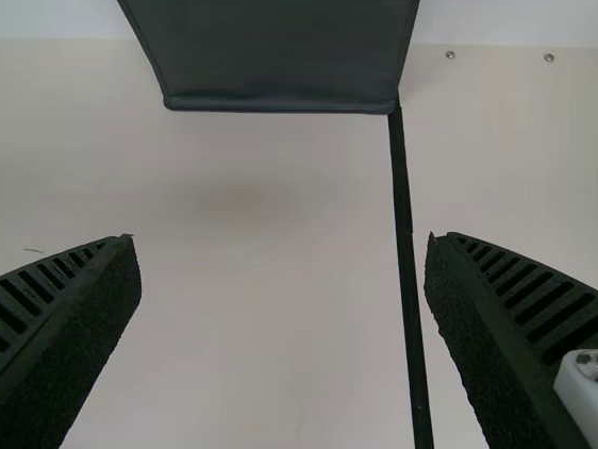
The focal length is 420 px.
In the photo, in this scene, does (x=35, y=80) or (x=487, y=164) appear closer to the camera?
(x=487, y=164)

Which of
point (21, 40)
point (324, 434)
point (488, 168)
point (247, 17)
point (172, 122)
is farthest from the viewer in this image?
point (21, 40)

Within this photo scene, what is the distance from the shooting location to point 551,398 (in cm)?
6.2

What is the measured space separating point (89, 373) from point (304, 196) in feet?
1.323

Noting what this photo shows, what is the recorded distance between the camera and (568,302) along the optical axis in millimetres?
78

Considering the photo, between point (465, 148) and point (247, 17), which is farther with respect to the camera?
point (465, 148)

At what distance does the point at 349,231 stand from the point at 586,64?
0.424m

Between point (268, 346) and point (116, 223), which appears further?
point (116, 223)

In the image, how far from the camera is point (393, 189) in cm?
48.6

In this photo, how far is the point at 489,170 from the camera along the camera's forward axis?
1.620 ft

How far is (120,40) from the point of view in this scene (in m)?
0.591

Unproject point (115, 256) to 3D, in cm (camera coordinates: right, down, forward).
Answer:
(-4.5, 0.8, 10.3)

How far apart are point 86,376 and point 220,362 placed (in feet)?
1.118

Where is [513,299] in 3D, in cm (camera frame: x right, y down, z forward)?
(4.4, 1.5, 8.3)

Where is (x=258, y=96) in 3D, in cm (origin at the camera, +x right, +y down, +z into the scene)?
(-5.1, -16.0, 52.2)

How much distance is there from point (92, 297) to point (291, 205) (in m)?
0.392

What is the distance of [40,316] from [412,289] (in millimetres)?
397

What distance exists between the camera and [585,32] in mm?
547

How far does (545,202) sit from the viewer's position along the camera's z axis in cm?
47.5

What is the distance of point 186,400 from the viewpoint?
39.8 cm

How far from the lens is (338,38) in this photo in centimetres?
43.6

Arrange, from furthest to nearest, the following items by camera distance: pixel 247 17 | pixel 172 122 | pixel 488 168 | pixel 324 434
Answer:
pixel 172 122 > pixel 488 168 > pixel 247 17 > pixel 324 434

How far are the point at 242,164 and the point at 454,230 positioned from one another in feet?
0.850
